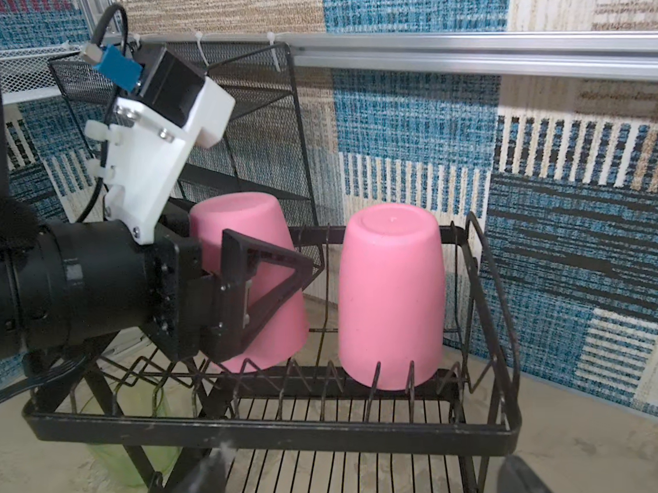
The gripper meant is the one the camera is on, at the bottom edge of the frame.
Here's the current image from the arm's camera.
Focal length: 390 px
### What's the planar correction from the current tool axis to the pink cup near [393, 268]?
Right by 0.7 inches, down by 0.8 inches

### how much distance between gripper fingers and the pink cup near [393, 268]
About 5.9 inches

